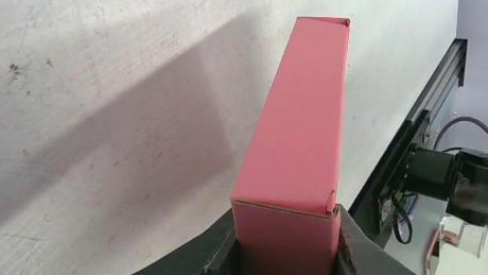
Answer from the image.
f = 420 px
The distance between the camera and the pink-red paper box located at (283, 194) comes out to ten centimetres.
